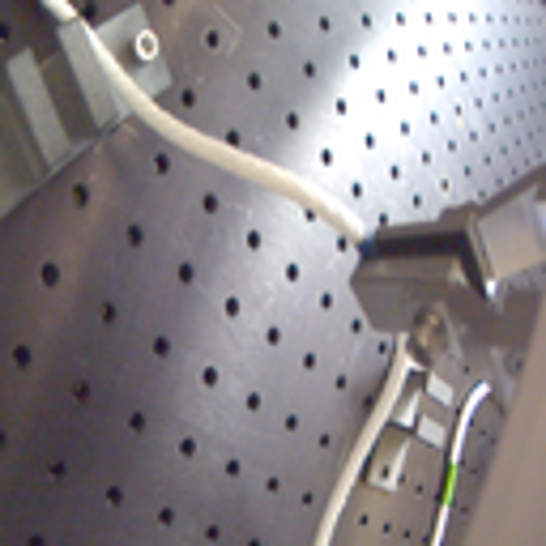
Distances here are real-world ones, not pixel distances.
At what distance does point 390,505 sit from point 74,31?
25.7 centimetres

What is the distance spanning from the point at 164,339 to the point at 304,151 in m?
0.096

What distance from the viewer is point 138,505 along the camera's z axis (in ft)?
0.556

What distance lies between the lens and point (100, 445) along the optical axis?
16.0 cm

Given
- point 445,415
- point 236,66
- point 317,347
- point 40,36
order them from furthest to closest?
point 445,415 > point 317,347 > point 236,66 > point 40,36

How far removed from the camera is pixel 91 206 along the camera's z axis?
157mm

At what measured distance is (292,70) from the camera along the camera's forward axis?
21.0cm

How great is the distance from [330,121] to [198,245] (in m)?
0.089

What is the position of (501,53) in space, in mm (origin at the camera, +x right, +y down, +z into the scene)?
(200, -150, 348)

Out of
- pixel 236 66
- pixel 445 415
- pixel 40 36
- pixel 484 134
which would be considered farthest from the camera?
pixel 484 134

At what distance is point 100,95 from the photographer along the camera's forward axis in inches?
5.20

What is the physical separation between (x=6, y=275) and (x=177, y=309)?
69 mm

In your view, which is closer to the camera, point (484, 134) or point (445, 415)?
point (445, 415)

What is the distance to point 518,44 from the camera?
37.3cm

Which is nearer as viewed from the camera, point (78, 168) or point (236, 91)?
point (78, 168)

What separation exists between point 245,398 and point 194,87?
4.14 inches

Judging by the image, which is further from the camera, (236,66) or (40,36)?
(236,66)

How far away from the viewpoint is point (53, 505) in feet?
0.487

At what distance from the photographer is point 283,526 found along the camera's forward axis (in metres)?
0.215

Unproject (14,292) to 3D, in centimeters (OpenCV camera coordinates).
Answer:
(-9.2, 0.4, 14.0)

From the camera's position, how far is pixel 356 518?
246 millimetres

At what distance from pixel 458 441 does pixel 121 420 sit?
24.6 centimetres

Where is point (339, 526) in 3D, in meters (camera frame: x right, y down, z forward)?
(0.035, 0.107, 0.238)
